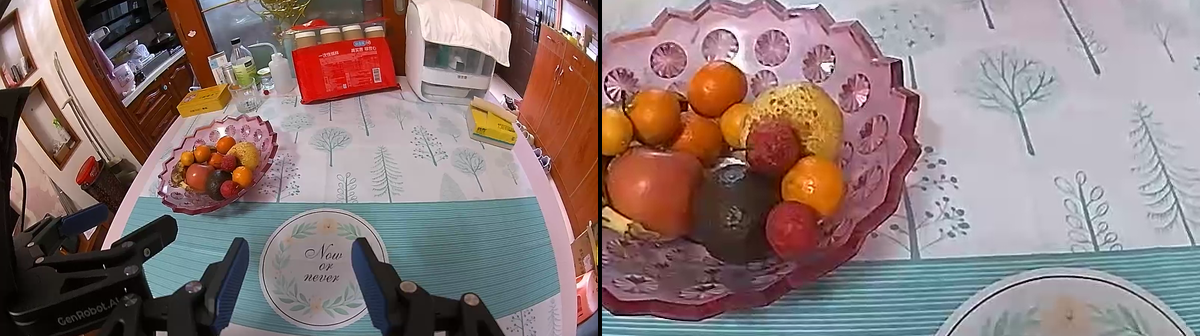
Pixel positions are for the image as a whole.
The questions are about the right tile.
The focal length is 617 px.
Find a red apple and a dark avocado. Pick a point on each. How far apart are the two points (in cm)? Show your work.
Red apple: at (652, 191), depth ≈ 37.1 cm
Dark avocado: at (735, 218), depth ≈ 35.6 cm
Difference across the image ≈ 6.0 cm
Depth difference = 37.1 − 35.6 = 1.5 cm
Distance = √(difference across the image² + depth difference²) = √(6.0² + 1.5²) = 6.2 cm
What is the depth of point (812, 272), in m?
0.326
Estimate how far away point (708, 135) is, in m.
0.430
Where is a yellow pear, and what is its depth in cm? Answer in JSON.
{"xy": [804, 119], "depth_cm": 39.2}
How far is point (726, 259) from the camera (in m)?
0.364
